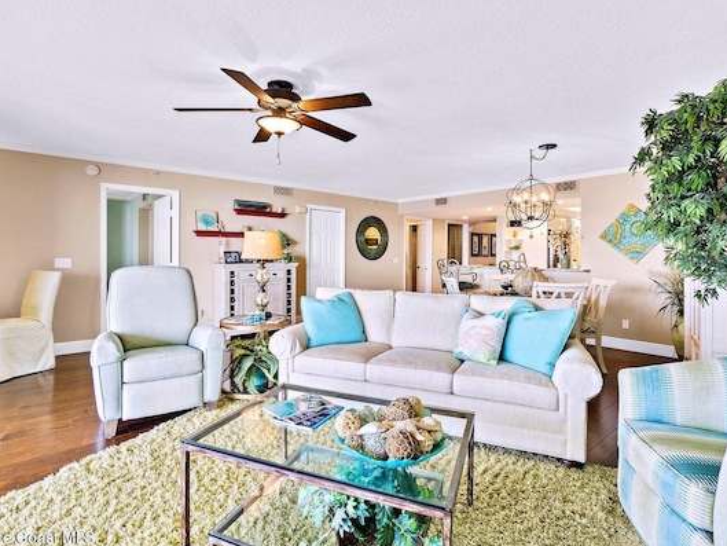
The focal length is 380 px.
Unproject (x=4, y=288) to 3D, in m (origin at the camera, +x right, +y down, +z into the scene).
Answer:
(-3.87, 0.16, 4.01)

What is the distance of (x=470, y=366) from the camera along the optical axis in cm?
246

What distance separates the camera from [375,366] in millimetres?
2583

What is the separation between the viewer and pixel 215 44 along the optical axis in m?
2.16

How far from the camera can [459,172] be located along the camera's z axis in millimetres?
5483

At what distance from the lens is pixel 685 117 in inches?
65.1

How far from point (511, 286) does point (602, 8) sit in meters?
3.04

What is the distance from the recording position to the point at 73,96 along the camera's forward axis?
2851 mm

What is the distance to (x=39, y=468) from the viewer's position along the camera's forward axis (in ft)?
6.60

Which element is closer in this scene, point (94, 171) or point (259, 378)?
point (259, 378)

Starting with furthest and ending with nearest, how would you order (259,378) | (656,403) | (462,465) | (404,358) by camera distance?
(259,378), (404,358), (656,403), (462,465)

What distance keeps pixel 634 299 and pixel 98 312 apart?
22.1 ft

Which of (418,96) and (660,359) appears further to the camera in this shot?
(660,359)

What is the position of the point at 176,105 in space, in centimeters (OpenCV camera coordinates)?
(-151, -135, 304)

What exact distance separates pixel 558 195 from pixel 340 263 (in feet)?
12.2

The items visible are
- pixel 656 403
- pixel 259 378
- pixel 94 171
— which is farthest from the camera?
pixel 94 171

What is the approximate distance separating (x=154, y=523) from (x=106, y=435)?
42.6 inches

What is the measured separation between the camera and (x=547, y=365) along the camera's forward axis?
2315mm

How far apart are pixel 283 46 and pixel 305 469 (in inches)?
85.1

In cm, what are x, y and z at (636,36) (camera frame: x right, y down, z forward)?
(145, -126, 210)

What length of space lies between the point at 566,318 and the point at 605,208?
3.65 meters

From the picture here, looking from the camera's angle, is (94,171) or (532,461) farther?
(94,171)

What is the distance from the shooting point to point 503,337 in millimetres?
2559
